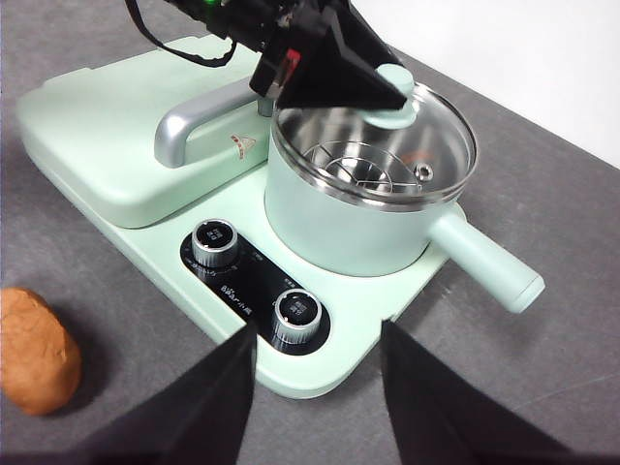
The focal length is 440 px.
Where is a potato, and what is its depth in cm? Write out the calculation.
Location: (42, 358)
Endpoints: (40, 414), (41, 298)
Size in the image = √((41 − 40)² + (414 − 298)²) = 116 px
True size ≈ 7.7 cm
Depth = focal length × true size ÷ size in the image = 440 × 7.7 ÷ 116 = 29.2 cm
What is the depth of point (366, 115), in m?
0.32
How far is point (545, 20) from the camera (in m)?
0.60
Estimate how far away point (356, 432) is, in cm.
32.4
